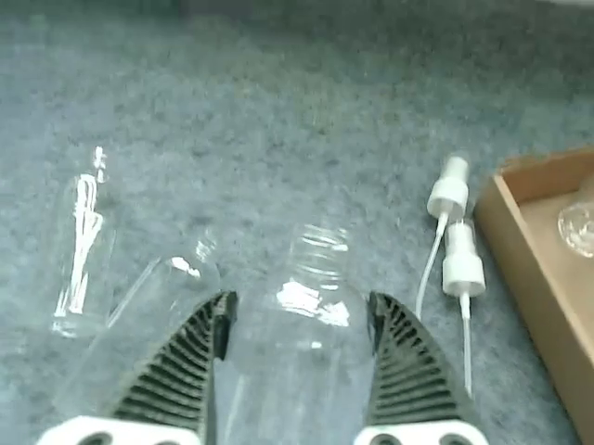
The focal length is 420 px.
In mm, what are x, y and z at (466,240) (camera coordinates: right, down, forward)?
(93, 10, 247)

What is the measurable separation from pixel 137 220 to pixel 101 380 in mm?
99

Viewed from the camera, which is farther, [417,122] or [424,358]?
[417,122]

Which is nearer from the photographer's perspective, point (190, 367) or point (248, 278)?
point (190, 367)

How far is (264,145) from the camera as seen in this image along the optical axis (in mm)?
301

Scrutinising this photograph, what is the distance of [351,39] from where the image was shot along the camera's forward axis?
0.349 meters

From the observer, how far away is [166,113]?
315 mm

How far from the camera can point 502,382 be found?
22.5 cm

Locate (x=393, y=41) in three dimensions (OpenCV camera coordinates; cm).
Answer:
(7.0, -15.1, 34.8)

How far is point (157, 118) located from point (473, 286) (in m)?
0.247

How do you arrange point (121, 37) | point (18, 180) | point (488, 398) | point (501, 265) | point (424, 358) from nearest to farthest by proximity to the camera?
point (424, 358) < point (488, 398) < point (501, 265) < point (18, 180) < point (121, 37)

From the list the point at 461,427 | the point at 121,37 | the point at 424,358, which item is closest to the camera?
the point at 461,427

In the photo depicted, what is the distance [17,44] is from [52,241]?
0.202 m

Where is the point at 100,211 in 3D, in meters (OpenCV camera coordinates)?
(-0.137, -0.007, 0.276)

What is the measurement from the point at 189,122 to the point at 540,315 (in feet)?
0.852

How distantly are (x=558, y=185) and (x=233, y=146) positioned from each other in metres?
0.218

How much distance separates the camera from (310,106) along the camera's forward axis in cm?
31.8

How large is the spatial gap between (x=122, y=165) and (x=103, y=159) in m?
0.015

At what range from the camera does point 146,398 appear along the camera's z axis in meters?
0.083

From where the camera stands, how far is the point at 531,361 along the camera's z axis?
0.231m

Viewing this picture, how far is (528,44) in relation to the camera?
34.5 cm

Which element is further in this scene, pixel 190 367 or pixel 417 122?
pixel 417 122

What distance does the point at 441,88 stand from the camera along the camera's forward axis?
0.324 m
